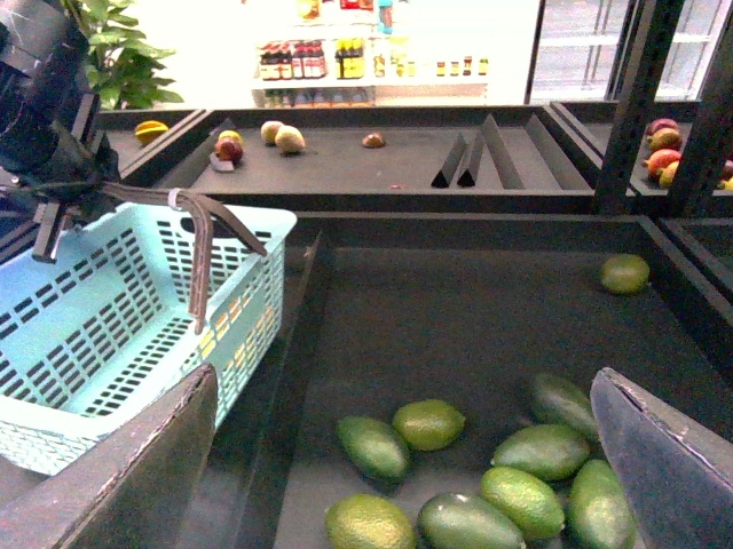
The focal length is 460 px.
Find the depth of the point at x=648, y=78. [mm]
752 mm.
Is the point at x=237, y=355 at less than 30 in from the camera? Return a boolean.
True
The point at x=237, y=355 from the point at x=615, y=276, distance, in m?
0.627 m.
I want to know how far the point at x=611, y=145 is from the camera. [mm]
832 mm.
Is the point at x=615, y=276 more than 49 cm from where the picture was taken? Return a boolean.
True
